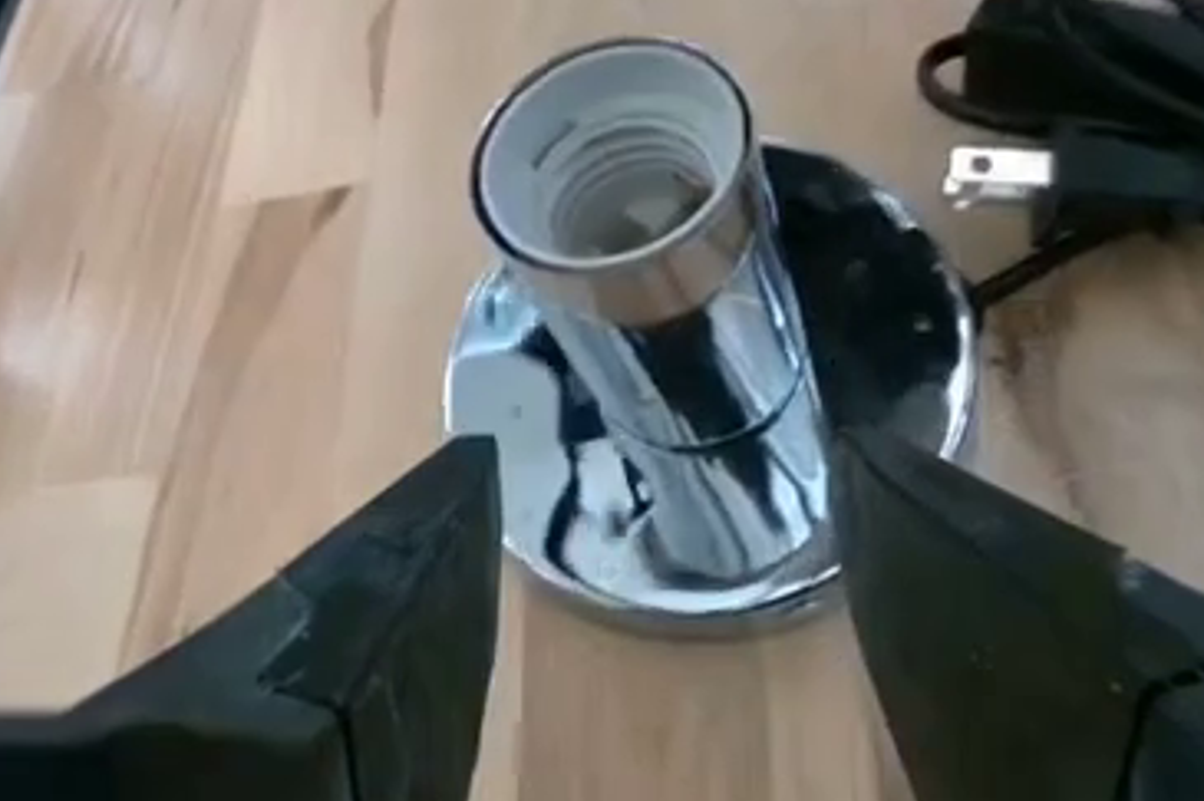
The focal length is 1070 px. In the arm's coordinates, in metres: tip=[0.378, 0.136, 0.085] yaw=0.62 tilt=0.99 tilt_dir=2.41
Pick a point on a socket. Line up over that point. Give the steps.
Socket: at (625, 182)
Where the gripper would land: (798, 699)
Error right in the image ≈ -0.005 m
Error up in the image ≈ 0.041 m
Image right, in the arm's axes = (cos(yaw), sin(yaw)) = (cos(0.62), sin(0.62)) = (0.814, 0.581)
Image up, in the arm's axes = (-sin(yaw), cos(yaw)) = (-0.581, 0.814)
Move = error right × image right + error up × image up = -0.005 × (0.814, 0.581) + 0.041 × (-0.581, 0.814) = (-0.028, 0.030) m
Target = tip + move = (0.378, 0.136) + (-0.028, 0.030) = (0.350, 0.166) m
Length of the move = √((-0.028)² + 0.030²) = 0.041 m
Lined up before moving (within 0.02 m)? 0.041 ≥ 0.02, so no
